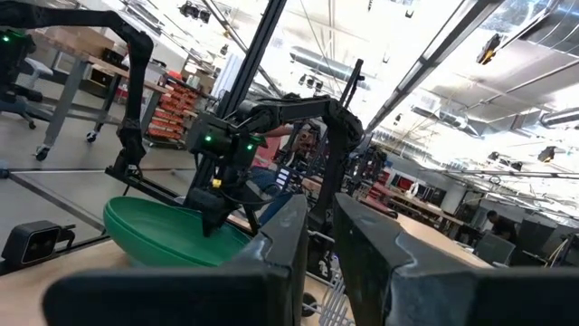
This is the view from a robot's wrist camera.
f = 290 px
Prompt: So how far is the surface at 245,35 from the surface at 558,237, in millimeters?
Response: 5223 mm.

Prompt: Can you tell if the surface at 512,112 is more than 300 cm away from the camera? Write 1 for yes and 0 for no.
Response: 1

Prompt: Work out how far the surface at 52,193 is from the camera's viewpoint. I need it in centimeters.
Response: 228.3 cm.

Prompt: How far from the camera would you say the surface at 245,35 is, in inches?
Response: 200.9 in.

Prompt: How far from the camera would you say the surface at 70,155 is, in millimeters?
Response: 3048 mm.

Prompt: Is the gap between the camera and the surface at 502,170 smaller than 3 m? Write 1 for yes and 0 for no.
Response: 0

